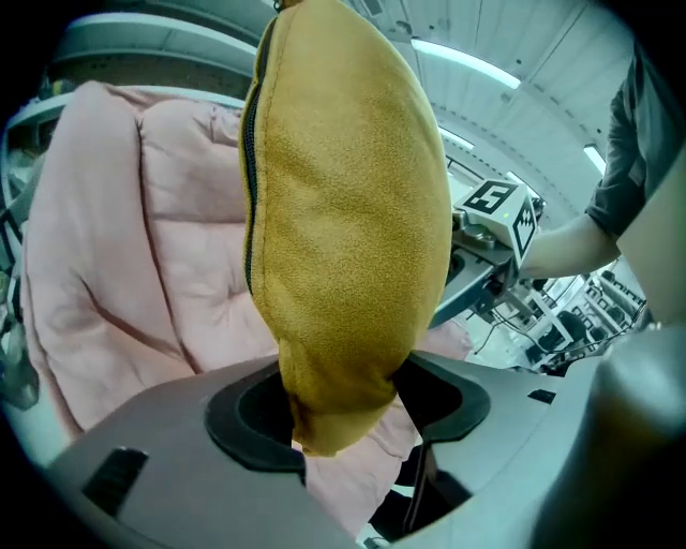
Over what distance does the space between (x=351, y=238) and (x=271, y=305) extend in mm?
48

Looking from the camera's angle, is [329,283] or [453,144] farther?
[453,144]

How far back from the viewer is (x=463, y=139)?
2421 mm

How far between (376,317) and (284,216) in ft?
0.20

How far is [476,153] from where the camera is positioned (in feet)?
9.89

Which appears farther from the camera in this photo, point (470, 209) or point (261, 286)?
point (470, 209)

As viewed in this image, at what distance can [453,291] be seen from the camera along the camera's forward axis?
0.14 meters

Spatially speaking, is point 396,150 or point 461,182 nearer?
point 396,150

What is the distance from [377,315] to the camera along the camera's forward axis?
7.2 cm

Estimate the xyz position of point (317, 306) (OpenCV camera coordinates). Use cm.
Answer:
(-1.3, 1.5, 7.0)

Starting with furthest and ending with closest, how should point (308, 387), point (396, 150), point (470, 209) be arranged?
1. point (470, 209)
2. point (308, 387)
3. point (396, 150)

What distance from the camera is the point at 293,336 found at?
0.243ft

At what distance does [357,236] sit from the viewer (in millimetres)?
65

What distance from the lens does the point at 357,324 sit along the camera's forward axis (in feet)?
0.23

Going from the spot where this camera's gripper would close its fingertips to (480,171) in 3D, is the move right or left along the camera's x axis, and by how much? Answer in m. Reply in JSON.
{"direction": "right", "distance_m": 3.861}

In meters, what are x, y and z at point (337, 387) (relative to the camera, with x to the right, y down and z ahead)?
(-0.005, 0.065, 0.081)

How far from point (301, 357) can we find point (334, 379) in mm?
23

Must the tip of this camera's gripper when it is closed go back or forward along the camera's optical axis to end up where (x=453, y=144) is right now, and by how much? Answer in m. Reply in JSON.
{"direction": "forward", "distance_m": 3.351}

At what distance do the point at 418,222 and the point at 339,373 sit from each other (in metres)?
0.09

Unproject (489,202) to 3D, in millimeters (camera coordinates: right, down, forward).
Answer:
(175, -86, 152)

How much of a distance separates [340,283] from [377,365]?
5.3cm

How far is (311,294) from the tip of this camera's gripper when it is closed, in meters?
0.06

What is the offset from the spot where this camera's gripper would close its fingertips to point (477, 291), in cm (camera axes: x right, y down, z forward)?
(12.6, -3.4, 3.0)

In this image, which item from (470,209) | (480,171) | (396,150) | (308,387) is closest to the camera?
(396,150)

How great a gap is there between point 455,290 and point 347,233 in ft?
0.44

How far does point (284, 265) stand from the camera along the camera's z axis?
0.07 meters

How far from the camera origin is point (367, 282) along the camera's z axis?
68mm
